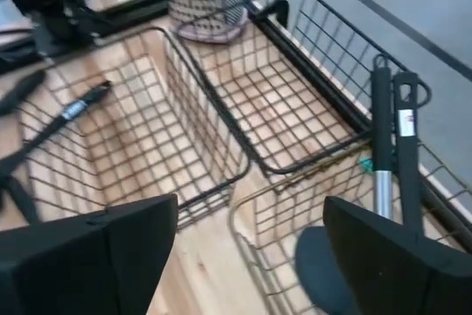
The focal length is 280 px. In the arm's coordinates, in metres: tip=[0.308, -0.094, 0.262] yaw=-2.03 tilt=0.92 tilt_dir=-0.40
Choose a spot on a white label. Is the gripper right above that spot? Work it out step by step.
White label: at (406, 117)
Where the gripper would land: (249, 295)
Gap right in the picture ≈ 0.167 m
Gap up in the picture ≈ 0.150 m
Picture right, in the arm's axes = (cos(yaw), sin(yaw)) = (cos(-2.03), sin(-2.03)) = (-0.443, -0.896)
Picture up, in the arm's axes = (-sin(yaw), cos(yaw)) = (0.896, -0.443)
Move = gap right × picture right + gap up × picture up = 0.167 × (-0.443, -0.896) + 0.150 × (0.896, -0.443) = (0.060, -0.216) m
Goal = tip + move = (0.308, -0.094) + (0.060, -0.216) = (0.368, -0.310) m
Distance to move = √(0.060² + (-0.216)²) = 0.224 m
Lined up (within 0.02 m)? 0.224 ≥ 0.02, so no
